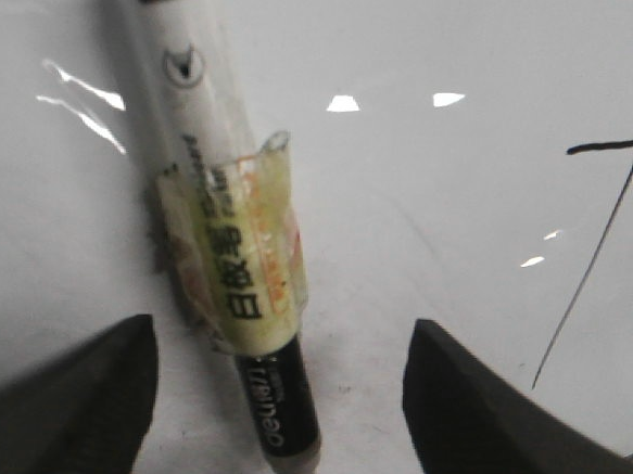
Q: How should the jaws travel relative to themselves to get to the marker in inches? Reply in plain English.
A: It needs 0.4 inches to the left, 1.6 inches up and 0.3 inches back.
